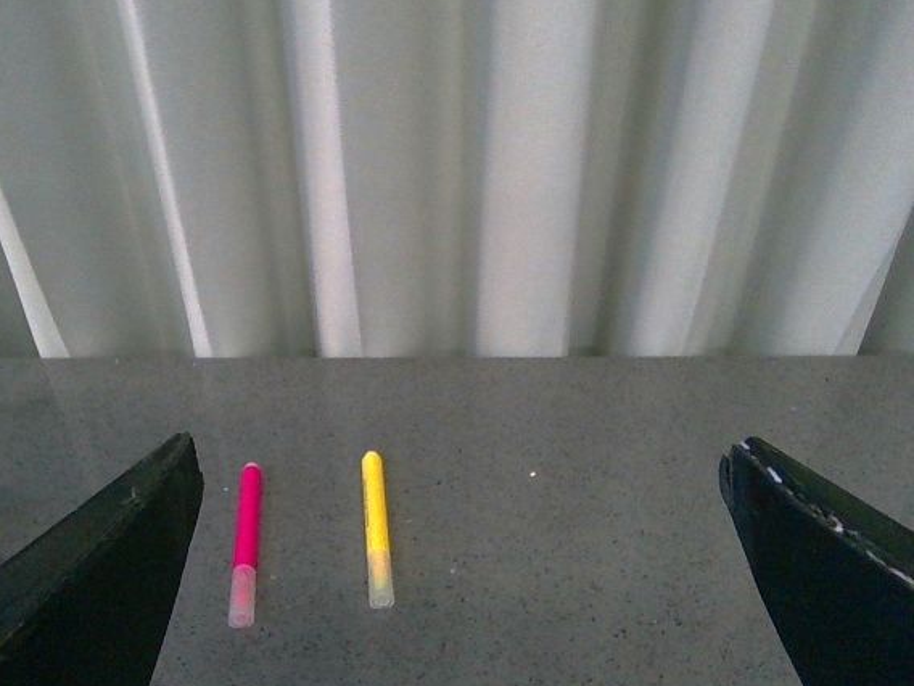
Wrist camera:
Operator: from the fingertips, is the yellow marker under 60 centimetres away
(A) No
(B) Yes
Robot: B
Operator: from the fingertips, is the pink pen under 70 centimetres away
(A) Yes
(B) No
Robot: A
